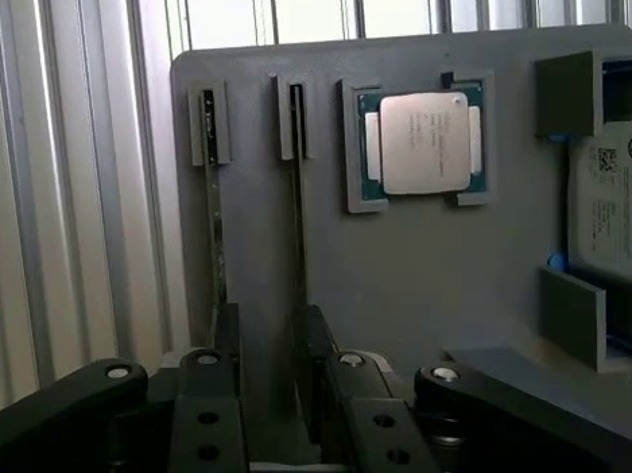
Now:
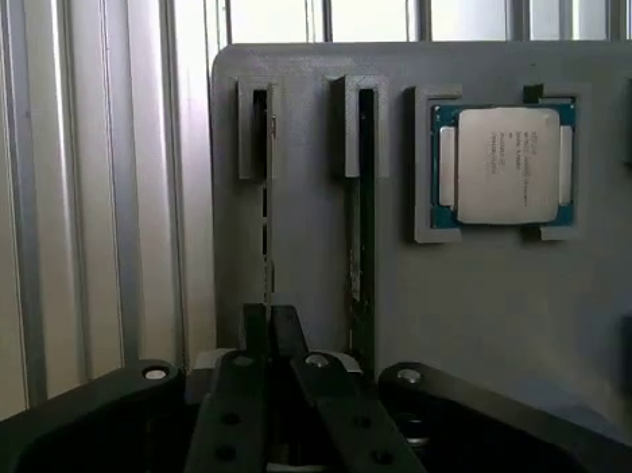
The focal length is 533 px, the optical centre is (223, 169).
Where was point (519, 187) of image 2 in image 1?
[437, 162]
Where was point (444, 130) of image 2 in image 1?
[368, 115]
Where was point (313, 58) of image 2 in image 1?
[255, 59]
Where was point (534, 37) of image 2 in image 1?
[453, 30]
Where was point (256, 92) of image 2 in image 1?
[205, 92]
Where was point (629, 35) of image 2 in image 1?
[537, 24]
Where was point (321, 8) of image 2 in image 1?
[269, 14]
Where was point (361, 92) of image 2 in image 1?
[291, 87]
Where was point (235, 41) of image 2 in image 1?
[192, 47]
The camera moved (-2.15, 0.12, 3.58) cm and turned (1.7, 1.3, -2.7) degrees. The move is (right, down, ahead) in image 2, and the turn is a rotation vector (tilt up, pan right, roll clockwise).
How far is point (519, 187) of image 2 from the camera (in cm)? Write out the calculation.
In image 1: (437, 162)
Lens distortion: small
Corrected for the turn = (437, 162) rotated by (-1.7, -1.3, 2.7) degrees = (423, 188)
Shift in x = 423 − 519 = -96 px
Pixels from centre = 423 − 223 = 200 px
Depth = (focal length × move right − pixels from centre × move ahead) / shift = (533 × (-2.15) − 200 × 3.58) / (-96) = (-1145.95 − 716) / (-96) = -1861.95 / (-96) = 19.4 cm
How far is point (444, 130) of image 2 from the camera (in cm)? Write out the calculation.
In image 1: (368, 115)
Lens distortion: small
Corrected for the turn = (368, 115) rotated by (-1.7, -1.3, 2.7) degrees = (357, 138)
Shift in x = 357 − 444 = -87 px
Pixels from centre = 357 − 223 = 134 px
Depth = (focal length × move right − pixels from centre × move ahead) / shift = (533 × (-2.15) − 134 × 3.58) / (-87) = (-1145.95 − 479.72) / (-87) = -1625.67 / (-87) = 18.7 cm
